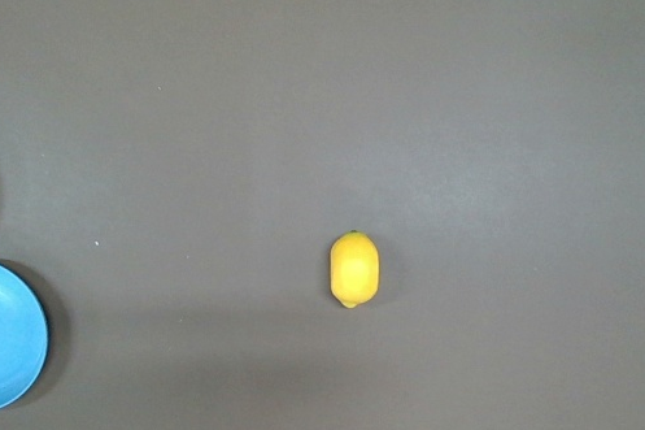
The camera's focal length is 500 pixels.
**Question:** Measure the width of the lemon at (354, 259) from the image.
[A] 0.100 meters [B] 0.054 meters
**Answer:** B

